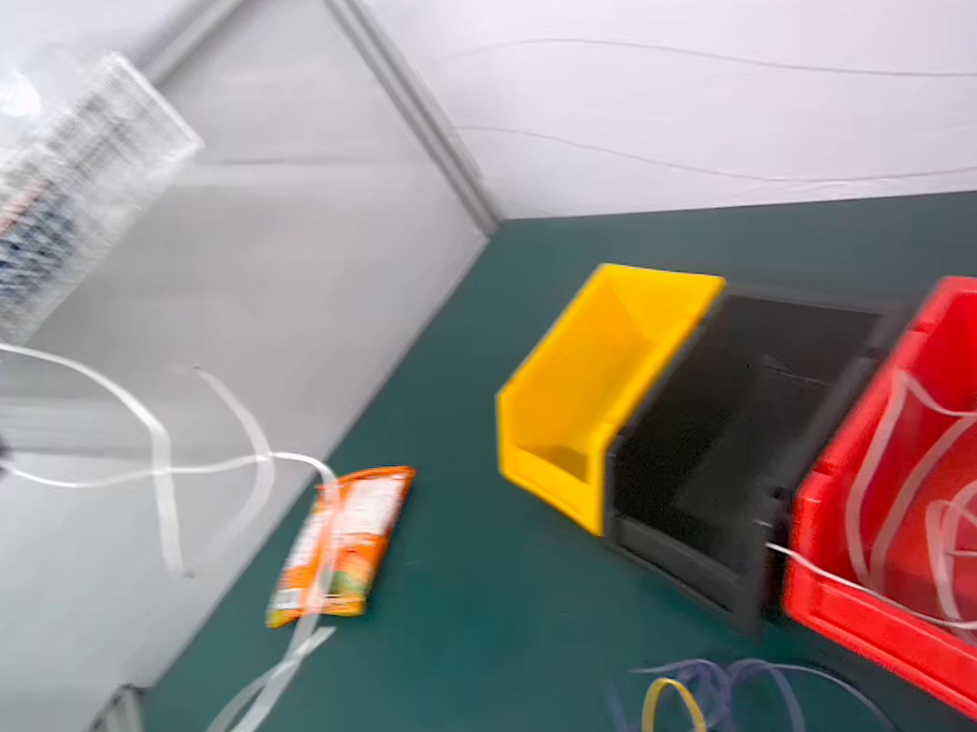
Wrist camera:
(1) What does the black bin near x=728, y=431 measure lengthwise in cm? Digits only.
Solution: 18.6
(2) How far off is the orange snack packet near x=373, y=490 from the yellow bin near x=566, y=404 in cm? Digits only.
Solution: 22.5
(3) Give the depth of the yellow bin near x=566, y=404 relative to the camera. (Unit: cm) Digits only.
Solution: 51.9
